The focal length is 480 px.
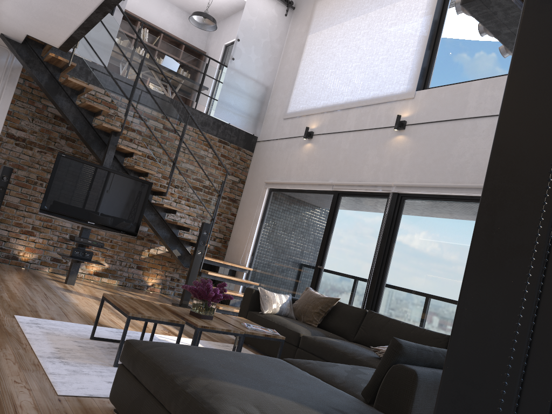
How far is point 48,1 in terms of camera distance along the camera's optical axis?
4348 millimetres

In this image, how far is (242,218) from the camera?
8.00 metres

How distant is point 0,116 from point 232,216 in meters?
3.68

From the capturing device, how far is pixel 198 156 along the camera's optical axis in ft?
21.8

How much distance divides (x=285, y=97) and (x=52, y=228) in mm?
4109

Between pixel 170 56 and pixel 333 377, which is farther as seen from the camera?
pixel 170 56

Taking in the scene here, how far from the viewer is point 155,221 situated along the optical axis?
6.86m

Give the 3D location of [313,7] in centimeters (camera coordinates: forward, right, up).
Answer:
(801, 63, 346)

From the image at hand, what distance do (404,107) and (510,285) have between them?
5.51 meters

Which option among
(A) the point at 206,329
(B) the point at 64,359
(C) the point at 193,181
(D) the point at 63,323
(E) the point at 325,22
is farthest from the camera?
(E) the point at 325,22

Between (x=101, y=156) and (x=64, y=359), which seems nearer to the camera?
(x=64, y=359)

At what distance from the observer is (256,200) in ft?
25.6

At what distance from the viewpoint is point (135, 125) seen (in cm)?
610

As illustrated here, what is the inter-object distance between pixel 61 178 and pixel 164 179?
1.92 m

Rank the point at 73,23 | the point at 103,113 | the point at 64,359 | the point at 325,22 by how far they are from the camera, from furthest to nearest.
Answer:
the point at 325,22
the point at 103,113
the point at 73,23
the point at 64,359

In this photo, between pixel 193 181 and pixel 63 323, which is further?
pixel 193 181

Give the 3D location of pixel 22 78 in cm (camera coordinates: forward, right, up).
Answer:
(618, -328, 176)

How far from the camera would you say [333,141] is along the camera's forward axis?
21.8 feet

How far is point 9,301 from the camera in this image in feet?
13.6

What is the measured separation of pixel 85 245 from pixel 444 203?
13.9 feet

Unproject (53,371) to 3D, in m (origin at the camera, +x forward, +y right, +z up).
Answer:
(2.65, -1.24, -0.87)

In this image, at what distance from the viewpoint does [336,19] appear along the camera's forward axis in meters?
7.39

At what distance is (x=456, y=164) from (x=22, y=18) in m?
4.72
